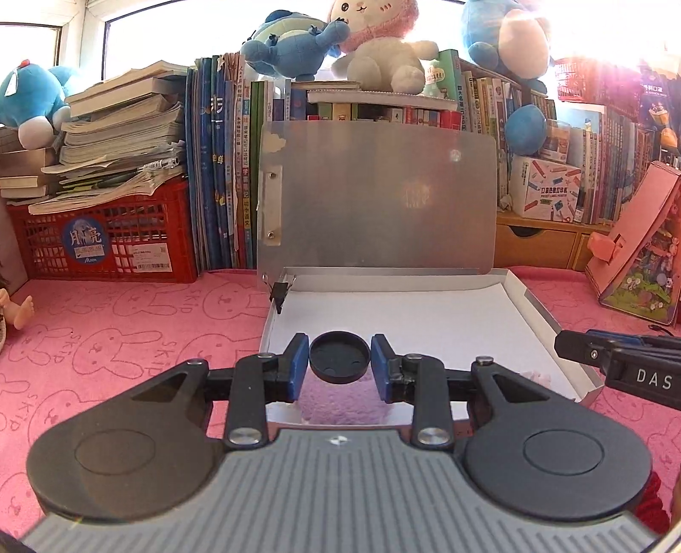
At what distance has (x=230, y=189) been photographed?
38.4 cm

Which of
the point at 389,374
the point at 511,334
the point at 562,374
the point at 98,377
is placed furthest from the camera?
the point at 511,334

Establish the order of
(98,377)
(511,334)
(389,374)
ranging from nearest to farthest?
(389,374)
(98,377)
(511,334)

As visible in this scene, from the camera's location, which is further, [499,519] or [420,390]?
[420,390]

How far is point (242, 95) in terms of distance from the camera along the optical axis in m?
0.34

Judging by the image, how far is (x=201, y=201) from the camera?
0.38m

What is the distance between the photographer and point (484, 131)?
43.6cm

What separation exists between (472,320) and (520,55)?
43.5 cm

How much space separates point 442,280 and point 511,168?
0.25 m

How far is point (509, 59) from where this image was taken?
38.2cm

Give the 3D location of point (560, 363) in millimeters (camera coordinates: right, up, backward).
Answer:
(228, -100, -261)

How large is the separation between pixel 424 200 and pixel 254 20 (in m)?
0.47

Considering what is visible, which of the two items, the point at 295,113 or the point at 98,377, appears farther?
the point at 295,113

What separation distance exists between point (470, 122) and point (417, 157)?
0.14 m

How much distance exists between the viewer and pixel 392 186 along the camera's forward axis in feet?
1.29

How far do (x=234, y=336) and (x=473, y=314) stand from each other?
26.9cm

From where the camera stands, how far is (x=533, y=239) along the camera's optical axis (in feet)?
1.45

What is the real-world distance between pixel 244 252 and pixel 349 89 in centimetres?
26.3

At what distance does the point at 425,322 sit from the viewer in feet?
1.11

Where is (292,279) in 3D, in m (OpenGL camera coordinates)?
(-0.057, -0.014, -0.382)

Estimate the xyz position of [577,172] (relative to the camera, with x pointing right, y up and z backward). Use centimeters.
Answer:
(39.3, 15.7, -40.3)

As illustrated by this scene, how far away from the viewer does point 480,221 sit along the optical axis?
39.7cm

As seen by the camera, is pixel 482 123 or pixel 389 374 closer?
pixel 389 374
